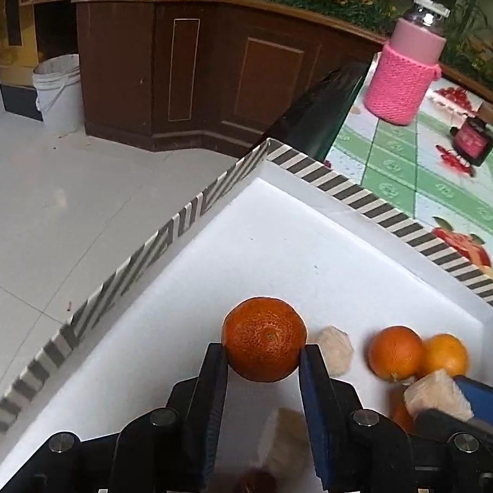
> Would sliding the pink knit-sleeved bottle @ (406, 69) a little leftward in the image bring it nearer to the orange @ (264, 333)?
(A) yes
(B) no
A
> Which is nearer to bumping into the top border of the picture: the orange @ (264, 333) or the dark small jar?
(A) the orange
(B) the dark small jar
B
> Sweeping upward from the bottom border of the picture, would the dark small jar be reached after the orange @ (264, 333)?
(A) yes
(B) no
A
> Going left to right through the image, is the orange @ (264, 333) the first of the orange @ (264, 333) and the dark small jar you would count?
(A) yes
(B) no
A
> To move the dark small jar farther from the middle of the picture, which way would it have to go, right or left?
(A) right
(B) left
A
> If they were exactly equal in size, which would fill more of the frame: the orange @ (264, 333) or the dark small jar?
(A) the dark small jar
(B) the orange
B
